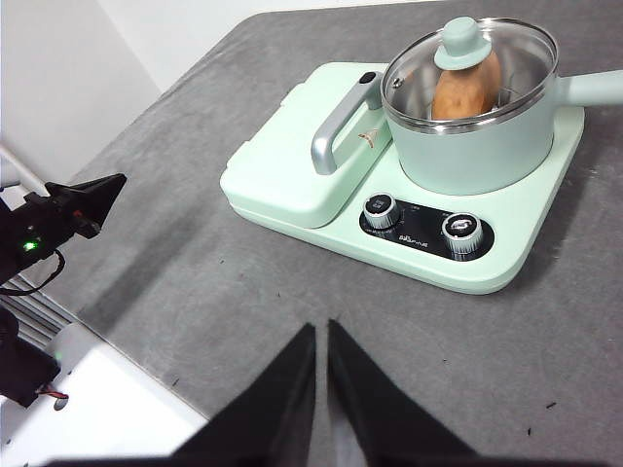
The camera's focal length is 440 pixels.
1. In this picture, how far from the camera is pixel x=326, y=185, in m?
About 0.460 m
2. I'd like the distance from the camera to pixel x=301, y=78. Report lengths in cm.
About 80.0 cm
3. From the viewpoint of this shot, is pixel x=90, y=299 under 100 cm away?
Yes
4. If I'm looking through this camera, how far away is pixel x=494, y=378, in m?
About 0.367 m
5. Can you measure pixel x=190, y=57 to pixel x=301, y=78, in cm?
About 74.4 cm
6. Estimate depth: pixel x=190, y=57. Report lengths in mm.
About 1385 mm
